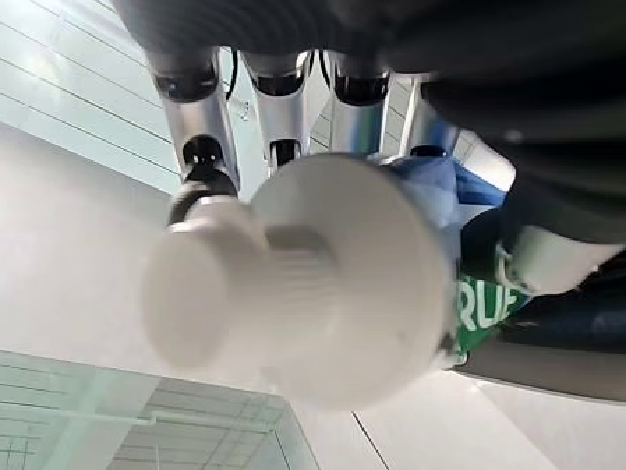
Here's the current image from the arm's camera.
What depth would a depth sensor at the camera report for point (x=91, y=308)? Roughly 1.105 meters.
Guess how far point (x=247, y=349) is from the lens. About 0.079 meters from the camera.
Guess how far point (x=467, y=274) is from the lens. Point (x=467, y=274) sits about 0.124 meters away.
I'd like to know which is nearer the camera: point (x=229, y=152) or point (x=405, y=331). Point (x=405, y=331) is nearer.
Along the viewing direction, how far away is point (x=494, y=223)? It's about 0.110 meters away.
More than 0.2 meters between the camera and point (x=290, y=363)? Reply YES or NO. NO
